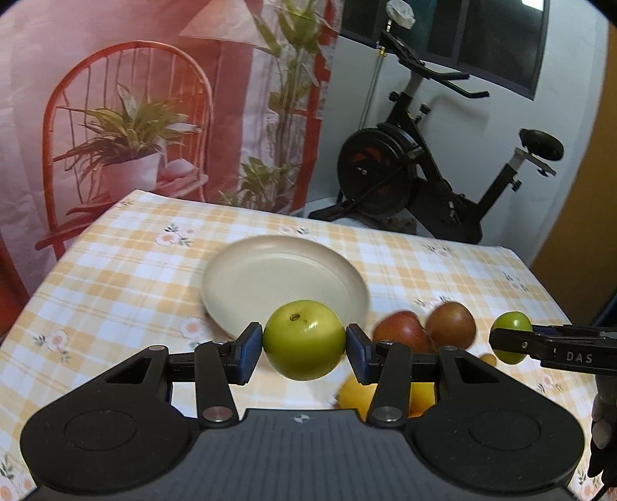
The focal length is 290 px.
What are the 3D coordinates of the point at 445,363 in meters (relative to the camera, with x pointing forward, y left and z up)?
(0.081, -0.046, -0.033)

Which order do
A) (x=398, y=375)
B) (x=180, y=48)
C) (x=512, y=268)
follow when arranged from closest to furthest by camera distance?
(x=398, y=375) < (x=180, y=48) < (x=512, y=268)

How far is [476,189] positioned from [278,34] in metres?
1.20

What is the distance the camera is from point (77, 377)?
20.4 cm

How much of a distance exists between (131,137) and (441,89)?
58.27 inches

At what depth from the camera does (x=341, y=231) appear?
50.6 cm

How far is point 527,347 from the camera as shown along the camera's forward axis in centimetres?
16.9

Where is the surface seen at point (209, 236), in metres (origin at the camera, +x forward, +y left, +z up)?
(0.431, 0.144, 0.039)

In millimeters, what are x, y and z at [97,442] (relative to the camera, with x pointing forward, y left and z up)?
(40, 43, -39)

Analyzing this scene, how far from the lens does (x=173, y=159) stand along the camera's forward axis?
595 millimetres

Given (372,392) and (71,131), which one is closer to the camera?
(372,392)

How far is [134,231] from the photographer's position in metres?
0.41

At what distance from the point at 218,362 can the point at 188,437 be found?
39 mm

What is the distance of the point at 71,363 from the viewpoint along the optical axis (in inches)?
8.32

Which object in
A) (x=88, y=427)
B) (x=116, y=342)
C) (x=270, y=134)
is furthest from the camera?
(x=270, y=134)

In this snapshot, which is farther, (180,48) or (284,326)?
(180,48)

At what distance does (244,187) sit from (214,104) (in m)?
0.30

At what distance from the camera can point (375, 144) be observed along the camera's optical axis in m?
1.33

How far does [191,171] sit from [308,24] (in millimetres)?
583

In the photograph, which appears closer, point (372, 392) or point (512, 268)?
point (372, 392)

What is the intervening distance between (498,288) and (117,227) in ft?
2.23

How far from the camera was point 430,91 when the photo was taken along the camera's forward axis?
4.141 ft

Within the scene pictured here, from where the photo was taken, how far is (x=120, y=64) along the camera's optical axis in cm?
36.0
